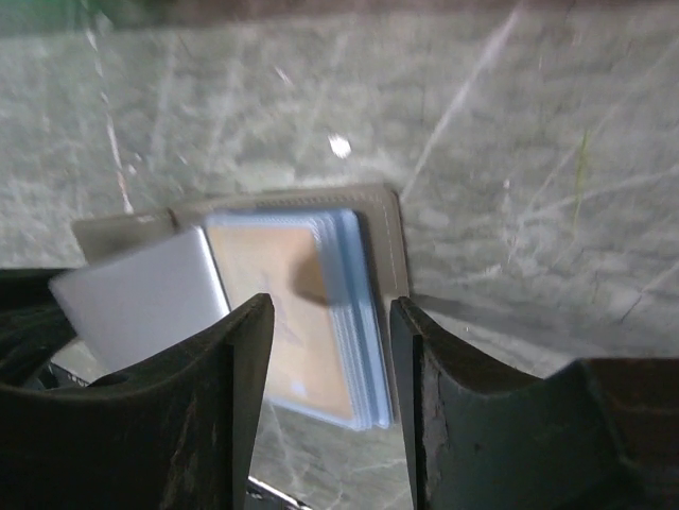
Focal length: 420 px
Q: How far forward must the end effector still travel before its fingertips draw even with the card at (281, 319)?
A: 0.8 cm.
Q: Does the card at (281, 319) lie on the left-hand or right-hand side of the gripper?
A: Left.
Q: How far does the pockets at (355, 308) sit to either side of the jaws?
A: Right: 0.6 cm.
